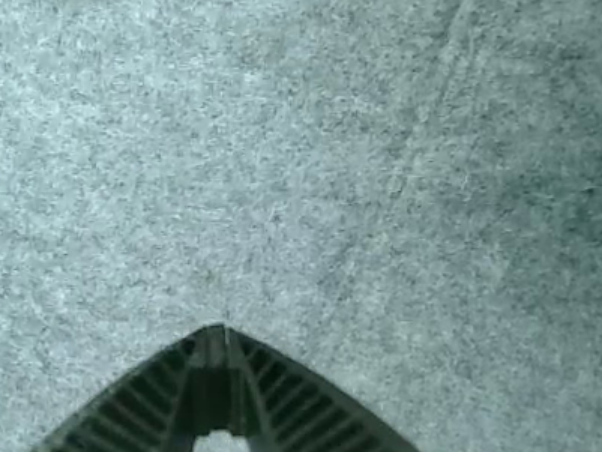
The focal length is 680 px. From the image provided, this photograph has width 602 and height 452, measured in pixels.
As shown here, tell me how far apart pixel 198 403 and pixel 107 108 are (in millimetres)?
177

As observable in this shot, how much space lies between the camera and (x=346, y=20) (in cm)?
25.1

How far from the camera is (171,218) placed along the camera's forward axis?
264 mm

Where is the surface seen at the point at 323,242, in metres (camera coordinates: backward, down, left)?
(-0.255, 0.006, -0.008)

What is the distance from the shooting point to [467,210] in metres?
0.246

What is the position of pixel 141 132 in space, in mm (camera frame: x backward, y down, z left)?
(-265, -37, 63)

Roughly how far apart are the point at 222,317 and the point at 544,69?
147 millimetres

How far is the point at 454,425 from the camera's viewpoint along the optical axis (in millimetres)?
246

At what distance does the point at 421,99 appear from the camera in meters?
0.248

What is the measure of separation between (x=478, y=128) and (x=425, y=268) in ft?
0.174

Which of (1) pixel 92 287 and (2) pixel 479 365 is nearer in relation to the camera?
(2) pixel 479 365

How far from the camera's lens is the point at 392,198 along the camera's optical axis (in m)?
0.250

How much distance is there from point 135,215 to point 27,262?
0.051m

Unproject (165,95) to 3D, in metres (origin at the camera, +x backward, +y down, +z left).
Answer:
(-0.263, -0.051, 0.053)

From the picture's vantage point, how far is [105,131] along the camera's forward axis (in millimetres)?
267

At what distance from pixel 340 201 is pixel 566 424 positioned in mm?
110

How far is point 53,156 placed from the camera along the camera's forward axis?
27.1 cm

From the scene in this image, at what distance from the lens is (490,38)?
0.243 m

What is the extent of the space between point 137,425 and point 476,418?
0.171 metres
